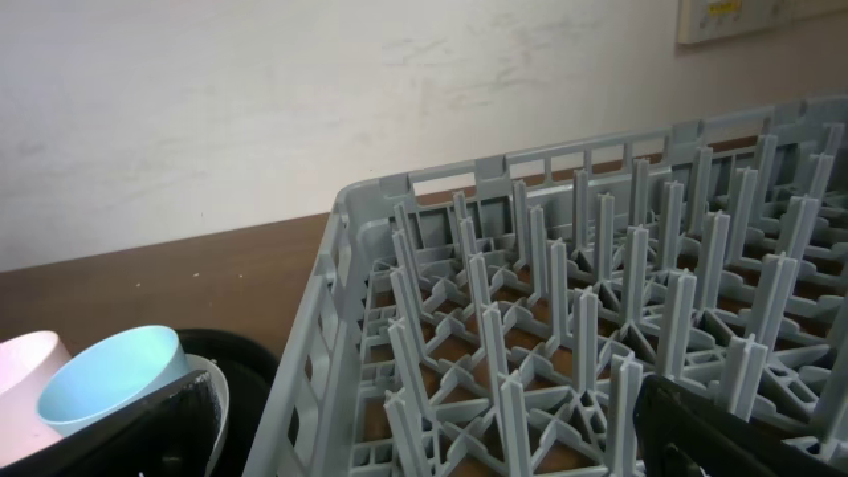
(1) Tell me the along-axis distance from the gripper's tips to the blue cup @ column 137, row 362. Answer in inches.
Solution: roughly 6.0 inches
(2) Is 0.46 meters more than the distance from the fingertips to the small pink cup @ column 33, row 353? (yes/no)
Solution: yes
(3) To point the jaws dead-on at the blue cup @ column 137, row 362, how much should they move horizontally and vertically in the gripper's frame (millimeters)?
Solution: 192 millimeters to the left, then 124 millimeters down
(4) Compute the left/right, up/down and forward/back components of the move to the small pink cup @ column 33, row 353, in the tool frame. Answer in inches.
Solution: 10.8 inches to the left, then 5.0 inches down, then 6.5 inches forward
